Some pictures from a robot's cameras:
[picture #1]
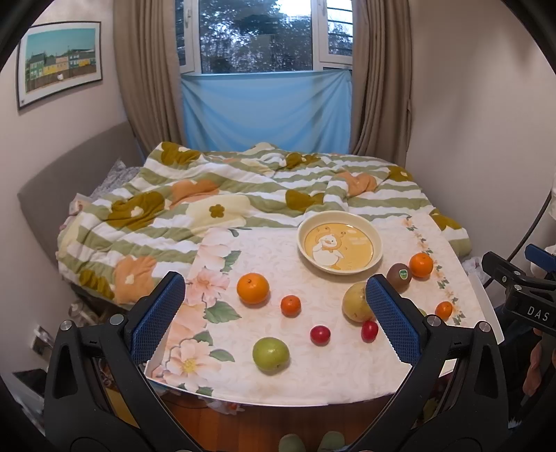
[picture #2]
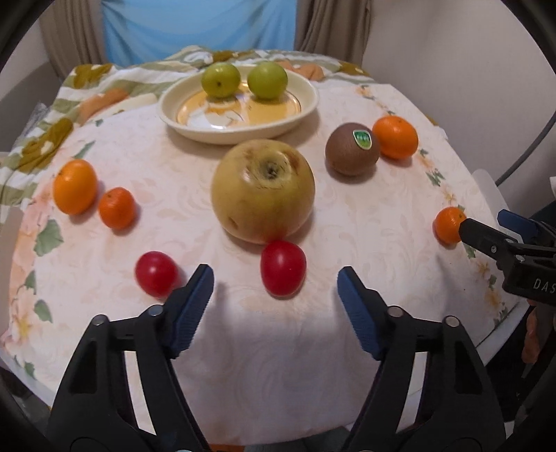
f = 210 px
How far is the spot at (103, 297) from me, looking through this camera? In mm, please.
118
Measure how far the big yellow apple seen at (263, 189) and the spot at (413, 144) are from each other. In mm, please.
191
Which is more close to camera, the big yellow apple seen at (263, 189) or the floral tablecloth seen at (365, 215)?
big yellow apple
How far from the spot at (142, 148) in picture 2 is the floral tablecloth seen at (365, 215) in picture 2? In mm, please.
250
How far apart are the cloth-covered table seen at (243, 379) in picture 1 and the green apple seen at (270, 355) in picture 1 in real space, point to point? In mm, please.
71
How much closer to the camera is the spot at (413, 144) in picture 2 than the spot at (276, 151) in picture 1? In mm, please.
1173
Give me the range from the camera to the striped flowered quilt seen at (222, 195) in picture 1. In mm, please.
941
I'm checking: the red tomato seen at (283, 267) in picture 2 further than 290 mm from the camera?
No.
